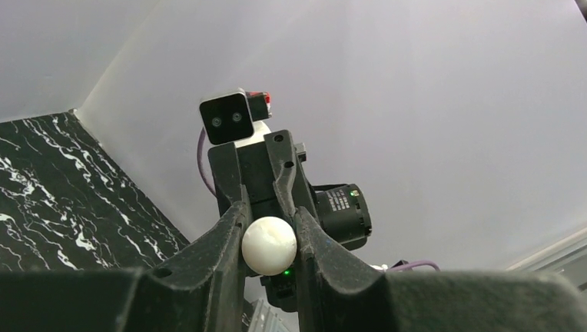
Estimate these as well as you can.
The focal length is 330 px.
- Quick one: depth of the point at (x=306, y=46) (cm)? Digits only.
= 71.5
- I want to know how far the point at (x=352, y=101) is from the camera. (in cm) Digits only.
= 73.3
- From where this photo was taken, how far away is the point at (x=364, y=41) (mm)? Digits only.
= 692
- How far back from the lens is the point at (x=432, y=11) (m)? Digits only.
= 0.654
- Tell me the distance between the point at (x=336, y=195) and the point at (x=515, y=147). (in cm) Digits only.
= 59.6
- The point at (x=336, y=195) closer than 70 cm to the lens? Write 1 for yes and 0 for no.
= 1
